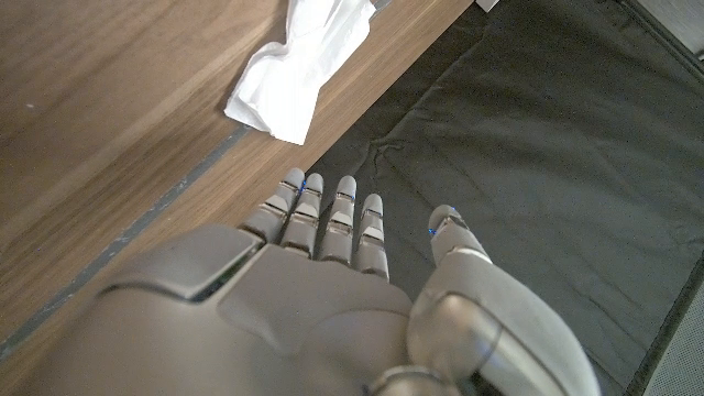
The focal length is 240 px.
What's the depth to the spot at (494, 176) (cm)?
It's 55.5 centimetres away.
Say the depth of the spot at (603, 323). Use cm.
Estimated at 55.4 centimetres.
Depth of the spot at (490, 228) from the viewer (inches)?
The camera is 21.4 inches from the spot at (490, 228).
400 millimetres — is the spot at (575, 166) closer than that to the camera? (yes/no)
no
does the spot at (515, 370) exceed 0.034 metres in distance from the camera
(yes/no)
yes
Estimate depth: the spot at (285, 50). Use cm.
18.7 centimetres from the camera.
